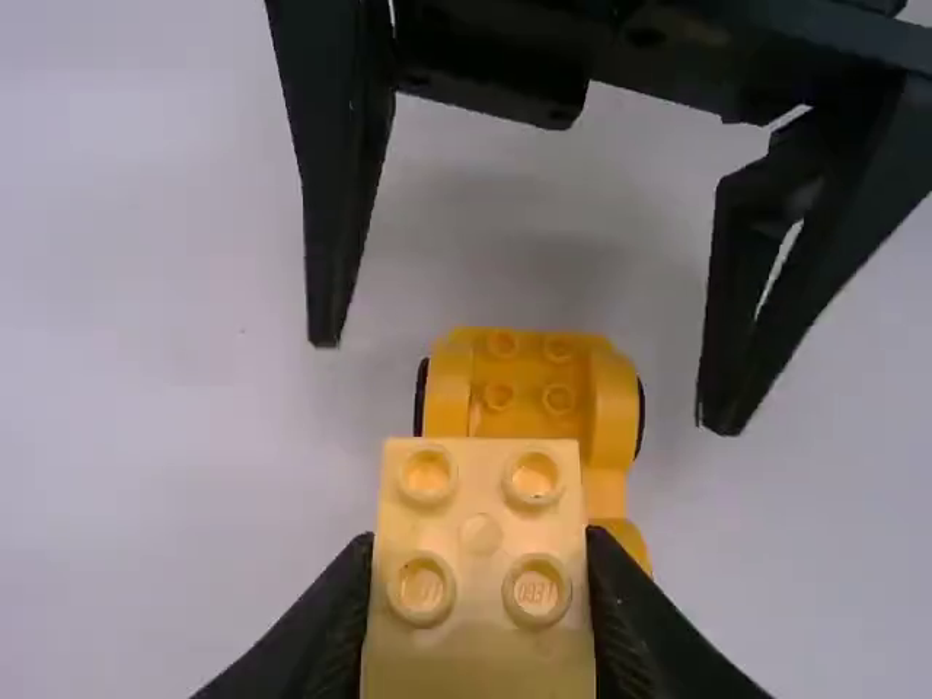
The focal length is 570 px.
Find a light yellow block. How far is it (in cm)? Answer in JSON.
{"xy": [481, 589], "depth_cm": 8.0}
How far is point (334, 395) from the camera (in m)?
0.179
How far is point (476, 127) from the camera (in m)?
0.241
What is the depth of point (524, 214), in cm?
21.8
